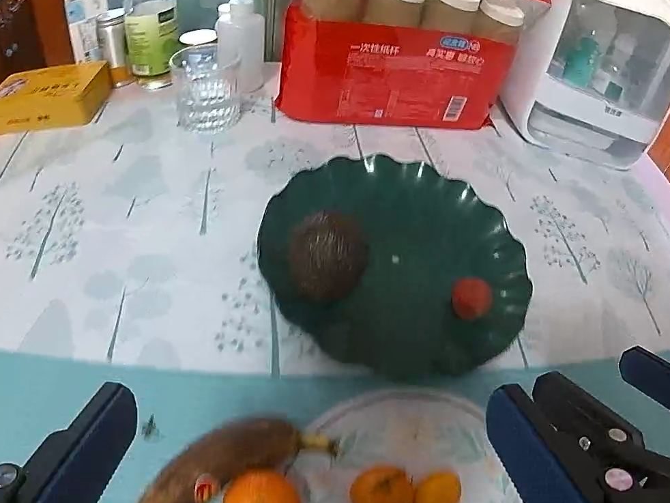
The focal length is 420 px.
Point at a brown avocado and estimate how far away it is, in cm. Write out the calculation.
Position in the image: (327, 255)
Opposite edges: (321, 302), (334, 211)
Apparent size = sqrt((334 - 321)^2 + (302 - 211)^2) = 92 px
Physical size: about 6.8 cm
Distance = focal length * physical size / apparent size = 420 * 6.8 / 92 = 31.0 cm
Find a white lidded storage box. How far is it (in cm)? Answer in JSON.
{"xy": [603, 59], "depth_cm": 41.4}
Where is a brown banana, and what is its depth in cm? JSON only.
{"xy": [200, 482], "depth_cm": 21.7}
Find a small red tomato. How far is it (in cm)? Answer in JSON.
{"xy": [470, 296], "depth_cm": 31.8}
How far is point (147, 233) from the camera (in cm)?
36.9
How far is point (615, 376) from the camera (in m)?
0.311
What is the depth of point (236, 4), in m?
0.443
